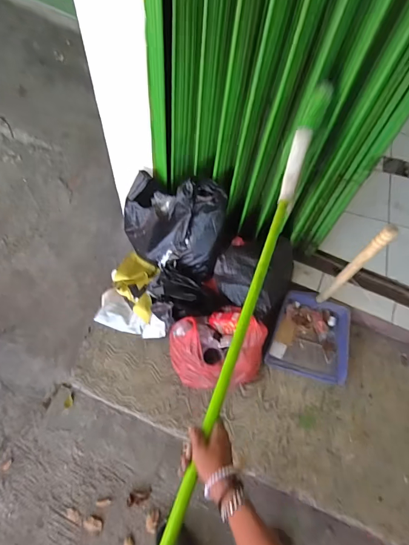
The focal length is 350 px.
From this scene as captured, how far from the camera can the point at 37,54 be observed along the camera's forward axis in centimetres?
185.8

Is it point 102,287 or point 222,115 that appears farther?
point 102,287

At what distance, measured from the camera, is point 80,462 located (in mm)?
1172

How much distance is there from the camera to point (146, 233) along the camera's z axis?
1.195 metres

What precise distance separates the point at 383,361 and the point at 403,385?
0.112 metres

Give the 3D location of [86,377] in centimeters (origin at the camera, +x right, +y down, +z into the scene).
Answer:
(-43.4, 38.8, 125.4)

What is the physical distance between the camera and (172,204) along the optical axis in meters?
1.112

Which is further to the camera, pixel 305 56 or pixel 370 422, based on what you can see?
pixel 370 422

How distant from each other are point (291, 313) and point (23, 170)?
1.338 metres

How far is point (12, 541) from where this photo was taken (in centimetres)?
107.2

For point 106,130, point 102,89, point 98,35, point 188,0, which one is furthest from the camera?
point 106,130

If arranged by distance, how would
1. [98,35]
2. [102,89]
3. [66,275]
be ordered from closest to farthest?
[98,35], [102,89], [66,275]

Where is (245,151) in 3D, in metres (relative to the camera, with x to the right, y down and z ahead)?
(0.120, -0.358, 1.040)

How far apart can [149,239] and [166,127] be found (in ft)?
1.192

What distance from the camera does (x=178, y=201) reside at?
1101mm

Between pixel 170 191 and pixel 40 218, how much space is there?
63.6 cm

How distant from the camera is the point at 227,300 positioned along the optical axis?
1194 mm

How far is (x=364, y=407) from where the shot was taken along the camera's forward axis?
1.265m

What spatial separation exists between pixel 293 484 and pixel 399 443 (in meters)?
0.415

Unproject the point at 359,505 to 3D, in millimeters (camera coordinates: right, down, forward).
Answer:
(509, 767, 1119)

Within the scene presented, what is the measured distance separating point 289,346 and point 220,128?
834mm

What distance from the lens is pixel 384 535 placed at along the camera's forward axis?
1082 mm

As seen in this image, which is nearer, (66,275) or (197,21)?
(197,21)
